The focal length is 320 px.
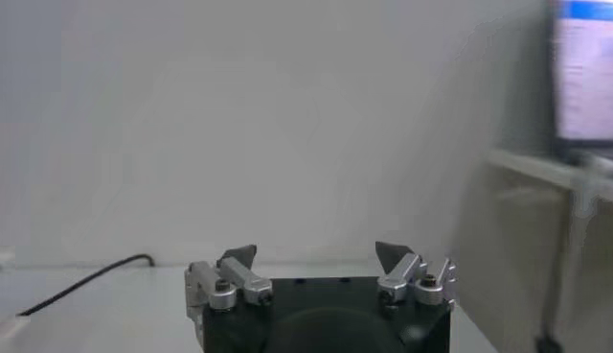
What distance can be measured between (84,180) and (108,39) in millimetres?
223

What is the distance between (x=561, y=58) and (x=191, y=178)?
1.916 ft

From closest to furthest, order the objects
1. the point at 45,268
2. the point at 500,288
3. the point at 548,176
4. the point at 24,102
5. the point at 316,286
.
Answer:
the point at 316,286 < the point at 548,176 < the point at 24,102 < the point at 45,268 < the point at 500,288

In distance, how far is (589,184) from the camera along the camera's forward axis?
33.4 cm

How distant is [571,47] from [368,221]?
39.2cm

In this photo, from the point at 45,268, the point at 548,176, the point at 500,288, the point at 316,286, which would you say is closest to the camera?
the point at 316,286

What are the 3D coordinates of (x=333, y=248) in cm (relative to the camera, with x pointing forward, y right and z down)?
(56.5, 4.4, 11.9)

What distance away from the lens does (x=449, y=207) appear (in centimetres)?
56.1

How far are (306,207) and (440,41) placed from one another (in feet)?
1.110

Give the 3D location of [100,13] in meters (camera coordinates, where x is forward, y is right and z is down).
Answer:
(0.445, -0.297, -0.239)

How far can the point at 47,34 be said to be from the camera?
447mm

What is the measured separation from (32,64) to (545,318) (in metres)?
0.773

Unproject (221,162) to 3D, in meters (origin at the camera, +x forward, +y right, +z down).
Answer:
(0.513, -0.142, -0.032)

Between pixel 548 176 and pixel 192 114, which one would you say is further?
pixel 192 114

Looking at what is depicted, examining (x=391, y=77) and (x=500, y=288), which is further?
(x=500, y=288)

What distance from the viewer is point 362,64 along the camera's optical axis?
48.8 centimetres

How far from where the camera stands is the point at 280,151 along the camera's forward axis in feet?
1.687

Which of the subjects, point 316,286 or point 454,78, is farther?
point 454,78

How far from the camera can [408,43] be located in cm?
48.5

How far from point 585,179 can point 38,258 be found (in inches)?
31.35

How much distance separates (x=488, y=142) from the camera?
535mm

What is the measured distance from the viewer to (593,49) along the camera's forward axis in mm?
451

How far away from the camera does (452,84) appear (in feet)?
1.660
